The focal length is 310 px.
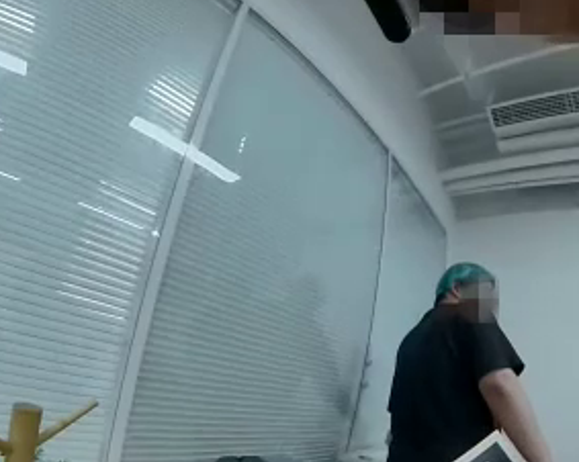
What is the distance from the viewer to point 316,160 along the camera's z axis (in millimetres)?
1268

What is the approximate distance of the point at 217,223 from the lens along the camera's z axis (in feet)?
2.88

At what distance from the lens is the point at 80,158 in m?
0.63

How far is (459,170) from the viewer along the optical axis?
7.911 feet

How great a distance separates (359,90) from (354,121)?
226mm

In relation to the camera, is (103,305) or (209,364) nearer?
(103,305)

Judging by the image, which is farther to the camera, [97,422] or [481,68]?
[481,68]

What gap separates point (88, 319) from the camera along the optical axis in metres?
0.57

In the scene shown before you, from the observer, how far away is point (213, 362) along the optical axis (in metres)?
0.78

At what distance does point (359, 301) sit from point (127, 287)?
1.00 metres

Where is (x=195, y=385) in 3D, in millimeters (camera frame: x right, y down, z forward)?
(-248, 411, 727)

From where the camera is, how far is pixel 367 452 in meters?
1.17

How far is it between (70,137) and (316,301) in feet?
3.06

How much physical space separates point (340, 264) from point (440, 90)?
208.0 cm

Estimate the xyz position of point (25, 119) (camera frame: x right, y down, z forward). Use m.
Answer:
(-0.563, -0.286, 0.546)

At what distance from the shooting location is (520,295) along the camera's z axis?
2.05 meters

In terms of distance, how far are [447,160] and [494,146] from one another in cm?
42.2

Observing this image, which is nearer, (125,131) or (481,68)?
(125,131)

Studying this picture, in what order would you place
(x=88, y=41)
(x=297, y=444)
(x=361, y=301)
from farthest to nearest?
(x=361, y=301) → (x=297, y=444) → (x=88, y=41)

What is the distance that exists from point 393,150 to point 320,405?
144.2 cm

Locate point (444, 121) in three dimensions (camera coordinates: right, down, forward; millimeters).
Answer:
(1354, -987, 2673)

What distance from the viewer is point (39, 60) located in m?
0.58

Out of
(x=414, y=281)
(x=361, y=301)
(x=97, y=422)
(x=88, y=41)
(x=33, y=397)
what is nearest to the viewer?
(x=33, y=397)
